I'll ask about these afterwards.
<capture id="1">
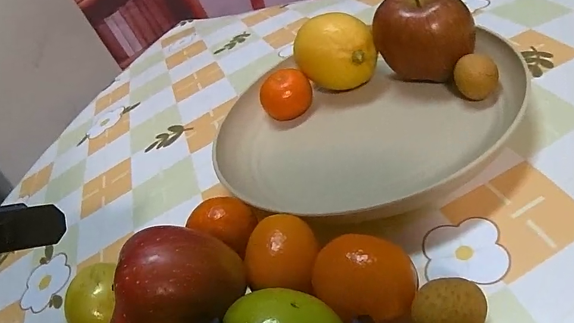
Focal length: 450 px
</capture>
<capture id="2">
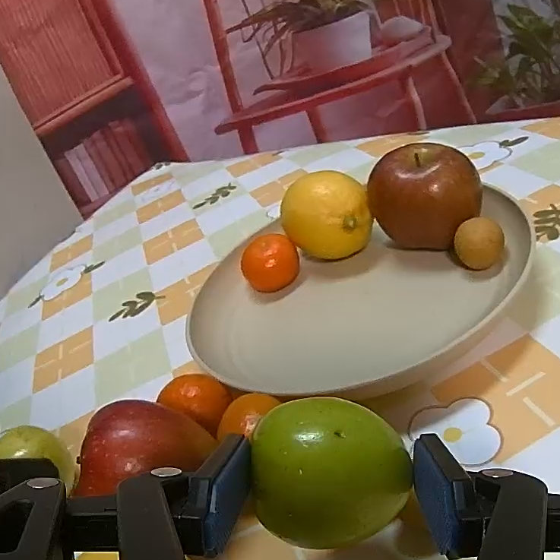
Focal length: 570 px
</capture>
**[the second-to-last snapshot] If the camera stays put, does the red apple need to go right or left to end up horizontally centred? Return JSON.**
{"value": "right"}

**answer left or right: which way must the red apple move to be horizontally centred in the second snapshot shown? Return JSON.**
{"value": "left"}

